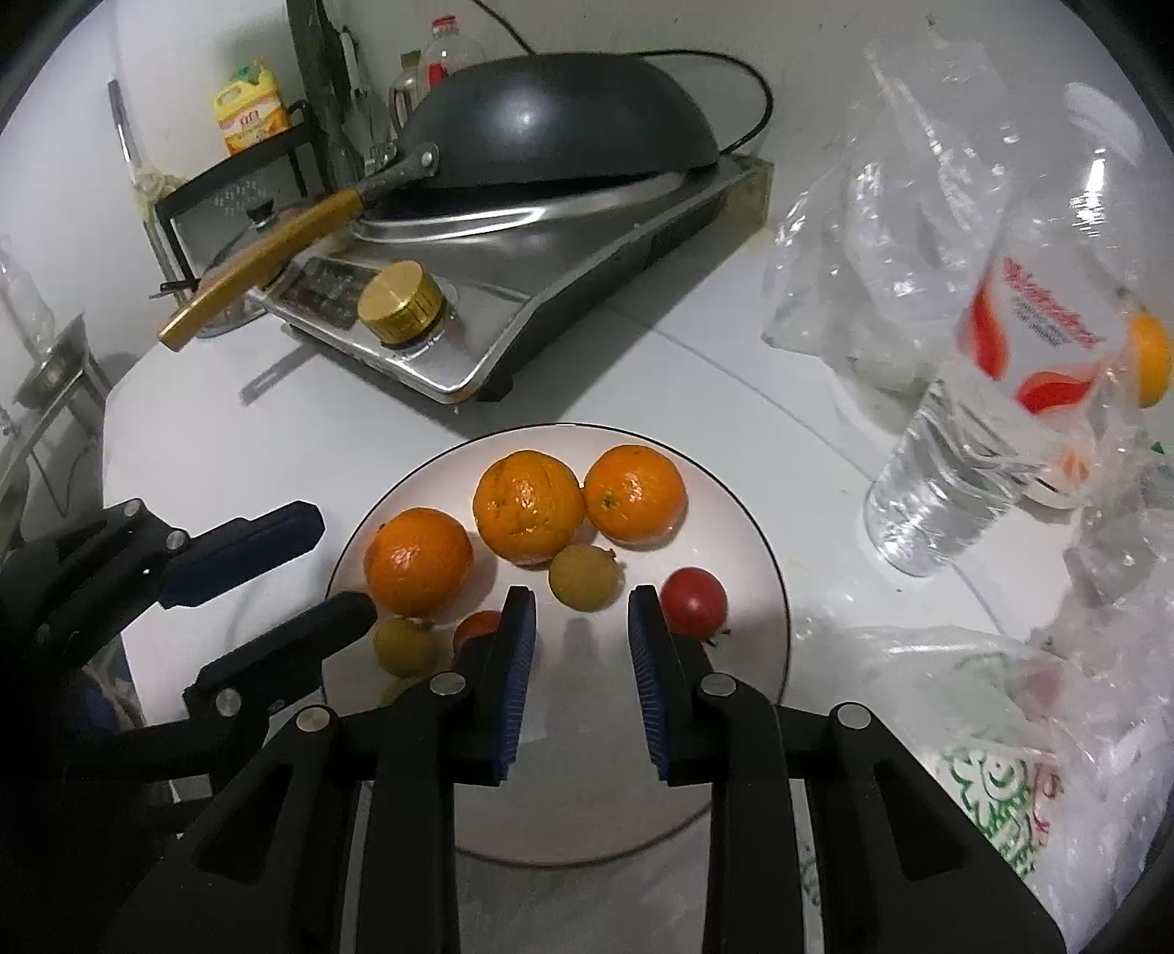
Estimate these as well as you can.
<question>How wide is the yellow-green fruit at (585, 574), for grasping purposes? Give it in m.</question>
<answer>Looks like 0.027m.</answer>
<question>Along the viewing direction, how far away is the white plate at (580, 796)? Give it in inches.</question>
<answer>The camera is 5.1in from the white plate at (580, 796).</answer>
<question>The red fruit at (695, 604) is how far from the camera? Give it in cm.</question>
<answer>15.0cm or so.</answer>
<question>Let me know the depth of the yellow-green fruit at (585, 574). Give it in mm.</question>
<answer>It's 162mm away.</answer>
